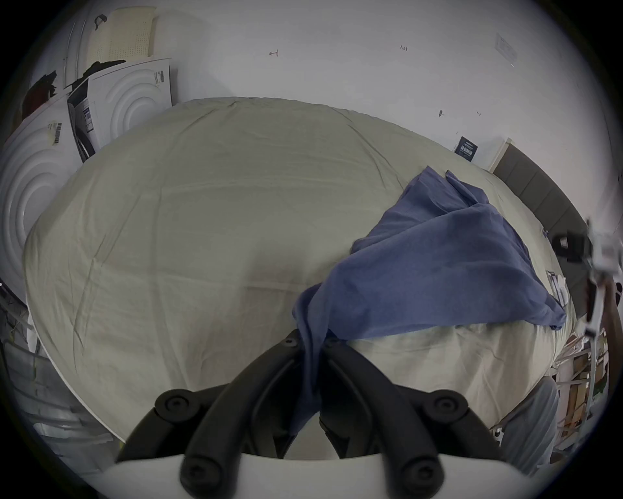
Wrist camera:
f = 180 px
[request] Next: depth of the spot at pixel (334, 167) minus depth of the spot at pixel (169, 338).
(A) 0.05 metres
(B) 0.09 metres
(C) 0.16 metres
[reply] (C)
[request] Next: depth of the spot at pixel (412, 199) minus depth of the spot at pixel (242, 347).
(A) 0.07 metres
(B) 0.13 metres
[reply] (B)
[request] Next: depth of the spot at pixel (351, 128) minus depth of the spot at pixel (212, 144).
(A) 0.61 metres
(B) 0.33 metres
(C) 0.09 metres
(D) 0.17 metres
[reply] (D)
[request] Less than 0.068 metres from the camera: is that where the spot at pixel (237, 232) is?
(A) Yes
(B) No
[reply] (B)
